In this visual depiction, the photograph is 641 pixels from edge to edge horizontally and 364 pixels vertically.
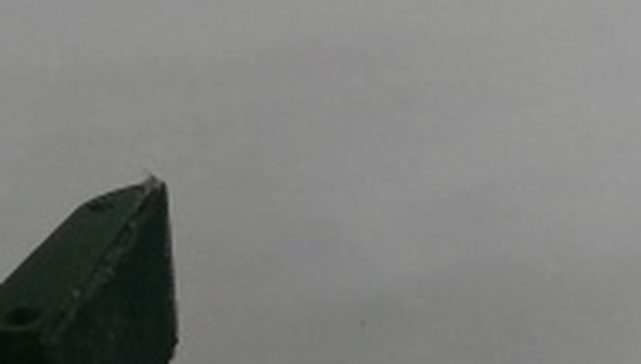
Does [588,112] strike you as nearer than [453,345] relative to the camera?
No

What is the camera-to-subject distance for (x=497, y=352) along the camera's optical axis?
0.145m

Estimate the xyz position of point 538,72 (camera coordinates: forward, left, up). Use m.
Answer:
(0.189, -0.057, 0.029)

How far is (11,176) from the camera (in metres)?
0.161

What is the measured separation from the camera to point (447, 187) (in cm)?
16.7

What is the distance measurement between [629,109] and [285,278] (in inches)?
3.92

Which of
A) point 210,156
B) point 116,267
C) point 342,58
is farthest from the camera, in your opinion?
point 342,58

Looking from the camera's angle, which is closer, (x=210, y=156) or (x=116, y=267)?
(x=116, y=267)

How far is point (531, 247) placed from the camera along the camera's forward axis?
159 millimetres

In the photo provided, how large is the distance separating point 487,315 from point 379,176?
0.040 metres

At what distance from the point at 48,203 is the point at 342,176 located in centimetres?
6.4

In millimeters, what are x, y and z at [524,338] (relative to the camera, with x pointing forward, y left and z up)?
(147, -41, -32)

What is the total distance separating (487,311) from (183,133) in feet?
0.258

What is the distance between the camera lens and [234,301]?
147 millimetres

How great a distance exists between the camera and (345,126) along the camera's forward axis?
175 mm

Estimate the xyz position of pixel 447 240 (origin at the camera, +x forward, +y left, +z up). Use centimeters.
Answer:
(15.9, -2.8, -1.3)

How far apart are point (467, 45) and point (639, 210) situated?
0.201ft

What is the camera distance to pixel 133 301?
0.085 meters

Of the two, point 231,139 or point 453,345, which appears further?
point 231,139

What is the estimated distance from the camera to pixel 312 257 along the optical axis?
0.506ft

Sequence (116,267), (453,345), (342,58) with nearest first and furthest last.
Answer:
(116,267)
(453,345)
(342,58)

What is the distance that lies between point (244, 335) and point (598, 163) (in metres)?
0.093

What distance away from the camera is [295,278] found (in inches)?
5.96
